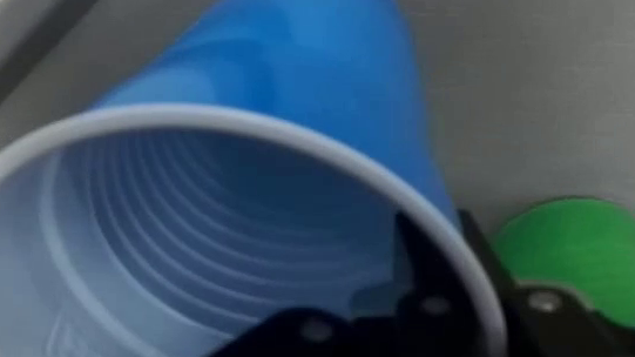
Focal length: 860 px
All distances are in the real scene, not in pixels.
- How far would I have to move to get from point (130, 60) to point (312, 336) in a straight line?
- 6.3in
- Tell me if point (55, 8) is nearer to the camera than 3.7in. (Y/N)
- N
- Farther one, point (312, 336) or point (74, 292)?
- point (74, 292)
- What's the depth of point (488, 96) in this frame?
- 10.4in
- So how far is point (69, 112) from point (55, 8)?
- 1.7in
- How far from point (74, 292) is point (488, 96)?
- 5.8in
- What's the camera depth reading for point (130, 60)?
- 10.0in
